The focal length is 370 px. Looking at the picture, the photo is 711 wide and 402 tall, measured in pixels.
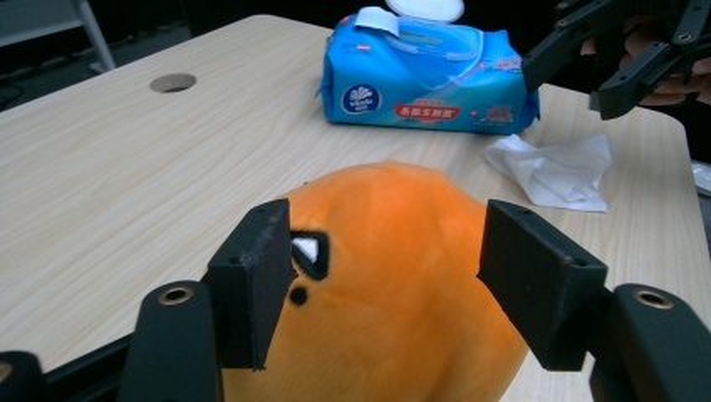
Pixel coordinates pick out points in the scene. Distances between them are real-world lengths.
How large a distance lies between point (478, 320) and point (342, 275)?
0.151ft

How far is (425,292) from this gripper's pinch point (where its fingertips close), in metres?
0.024

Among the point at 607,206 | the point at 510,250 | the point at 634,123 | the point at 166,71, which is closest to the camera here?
the point at 510,250

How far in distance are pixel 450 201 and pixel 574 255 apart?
2.69 inches

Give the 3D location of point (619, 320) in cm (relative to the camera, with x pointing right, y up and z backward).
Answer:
(4.5, -2.0, -6.1)

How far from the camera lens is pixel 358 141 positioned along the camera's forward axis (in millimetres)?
340

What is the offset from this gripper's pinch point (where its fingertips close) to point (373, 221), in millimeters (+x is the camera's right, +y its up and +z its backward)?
(-4, 1, -6)

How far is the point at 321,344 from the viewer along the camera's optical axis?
0.106m

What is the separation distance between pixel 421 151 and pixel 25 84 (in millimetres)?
2152

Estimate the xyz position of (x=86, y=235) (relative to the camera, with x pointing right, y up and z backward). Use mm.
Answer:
(-186, -23, -249)

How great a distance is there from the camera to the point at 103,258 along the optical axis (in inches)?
9.27

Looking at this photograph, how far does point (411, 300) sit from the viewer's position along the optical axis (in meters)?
0.112

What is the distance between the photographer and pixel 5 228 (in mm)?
250

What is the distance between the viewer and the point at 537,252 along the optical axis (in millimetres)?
78

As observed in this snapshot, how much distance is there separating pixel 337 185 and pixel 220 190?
0.576ft

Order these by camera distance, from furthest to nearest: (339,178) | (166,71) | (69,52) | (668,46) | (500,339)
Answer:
(69,52), (166,71), (668,46), (339,178), (500,339)

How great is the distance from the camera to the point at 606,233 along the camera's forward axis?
0.271m

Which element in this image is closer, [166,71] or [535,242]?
[535,242]

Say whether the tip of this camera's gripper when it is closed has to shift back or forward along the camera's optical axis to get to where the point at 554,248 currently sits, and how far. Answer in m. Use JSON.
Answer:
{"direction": "back", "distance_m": 0.039}

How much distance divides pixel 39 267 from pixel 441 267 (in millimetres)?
254

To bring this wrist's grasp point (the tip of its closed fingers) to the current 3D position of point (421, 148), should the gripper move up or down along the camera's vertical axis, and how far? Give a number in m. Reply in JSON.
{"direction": "up", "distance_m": 0.057}

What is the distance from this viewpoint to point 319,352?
4.14 inches

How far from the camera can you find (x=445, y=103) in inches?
13.01

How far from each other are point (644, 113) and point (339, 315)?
0.464m

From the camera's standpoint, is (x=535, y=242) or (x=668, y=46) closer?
(x=535, y=242)

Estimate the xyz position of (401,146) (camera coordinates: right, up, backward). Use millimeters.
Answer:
(43, 51, -337)
